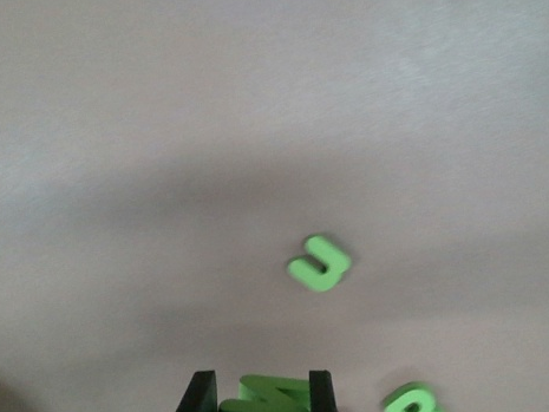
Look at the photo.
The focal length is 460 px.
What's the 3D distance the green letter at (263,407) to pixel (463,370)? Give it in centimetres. 13.3 cm.
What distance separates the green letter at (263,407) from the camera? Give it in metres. 0.148 m.
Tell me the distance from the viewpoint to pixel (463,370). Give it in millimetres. 230 mm.
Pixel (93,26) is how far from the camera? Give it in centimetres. 22.3 cm.
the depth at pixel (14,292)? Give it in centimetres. 25.1 cm.
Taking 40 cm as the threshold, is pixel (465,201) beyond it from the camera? No.
